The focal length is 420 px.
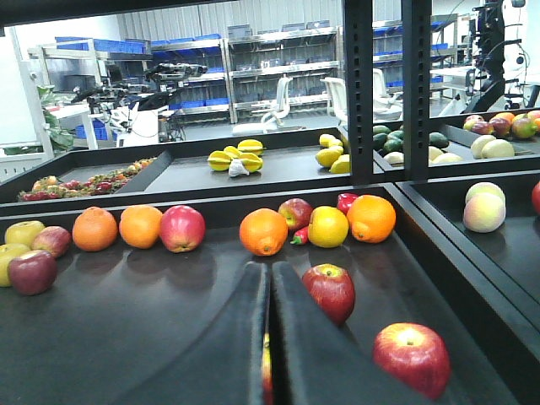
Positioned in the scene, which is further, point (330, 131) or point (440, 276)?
point (330, 131)

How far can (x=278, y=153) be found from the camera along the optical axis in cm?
168.9

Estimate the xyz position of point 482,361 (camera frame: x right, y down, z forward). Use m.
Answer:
(0.251, 0.200, 0.492)

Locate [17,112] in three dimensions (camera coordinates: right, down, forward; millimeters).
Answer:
(-969, -302, 1635)

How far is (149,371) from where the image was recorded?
533mm

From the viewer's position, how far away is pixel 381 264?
0.740 metres

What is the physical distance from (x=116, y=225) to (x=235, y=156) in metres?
0.638

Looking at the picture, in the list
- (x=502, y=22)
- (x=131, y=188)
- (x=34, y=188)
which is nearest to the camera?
(x=131, y=188)

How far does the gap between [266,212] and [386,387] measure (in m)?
0.746

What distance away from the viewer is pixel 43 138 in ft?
5.472

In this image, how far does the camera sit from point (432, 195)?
947 millimetres

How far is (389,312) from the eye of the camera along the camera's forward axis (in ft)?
1.975

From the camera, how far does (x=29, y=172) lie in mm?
1495

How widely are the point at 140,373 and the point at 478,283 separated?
442mm

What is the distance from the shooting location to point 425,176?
38.05 inches

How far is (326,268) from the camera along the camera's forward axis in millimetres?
580

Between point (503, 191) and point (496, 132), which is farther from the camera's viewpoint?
point (496, 132)

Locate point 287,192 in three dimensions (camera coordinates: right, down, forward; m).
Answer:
(0.046, 0.006, 0.977)

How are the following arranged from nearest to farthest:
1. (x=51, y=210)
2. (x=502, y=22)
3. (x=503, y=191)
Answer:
1. (x=503, y=191)
2. (x=51, y=210)
3. (x=502, y=22)

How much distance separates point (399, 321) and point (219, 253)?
0.394 meters

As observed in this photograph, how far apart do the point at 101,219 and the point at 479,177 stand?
835mm

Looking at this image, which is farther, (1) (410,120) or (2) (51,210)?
(2) (51,210)

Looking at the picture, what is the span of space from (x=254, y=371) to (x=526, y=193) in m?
1.043
